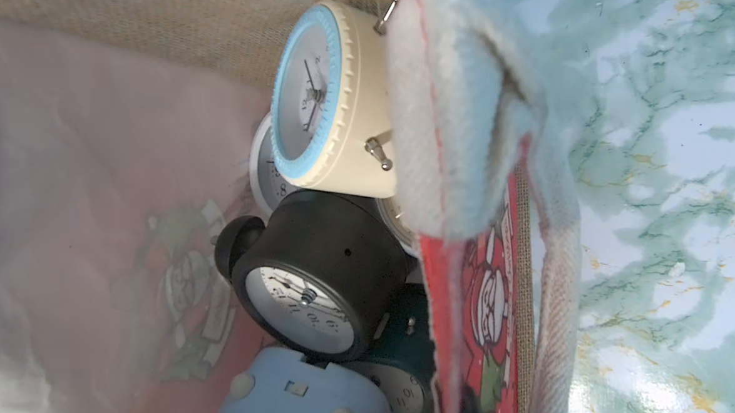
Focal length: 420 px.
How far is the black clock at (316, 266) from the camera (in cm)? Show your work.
Real size ≈ 8.6 cm
Endpoints: (277, 206), (369, 345)
Size in the image = √((369 − 277)² + (345 − 206)²) = 167 px
Depth = focal length × real size / size in the image = 420 × 8.6 / 167 = 21.6 cm
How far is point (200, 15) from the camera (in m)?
0.17
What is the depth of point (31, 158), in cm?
14.9
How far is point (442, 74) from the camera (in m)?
0.06
